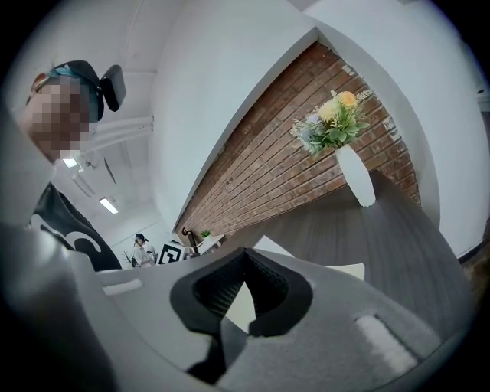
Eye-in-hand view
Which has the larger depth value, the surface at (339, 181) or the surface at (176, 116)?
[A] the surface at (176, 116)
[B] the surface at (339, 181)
A
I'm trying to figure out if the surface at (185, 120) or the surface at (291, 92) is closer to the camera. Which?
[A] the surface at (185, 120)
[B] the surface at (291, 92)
B
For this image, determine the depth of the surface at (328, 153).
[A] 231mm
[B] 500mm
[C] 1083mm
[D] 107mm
B
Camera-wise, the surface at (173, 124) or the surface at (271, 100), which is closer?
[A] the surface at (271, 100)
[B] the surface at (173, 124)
A
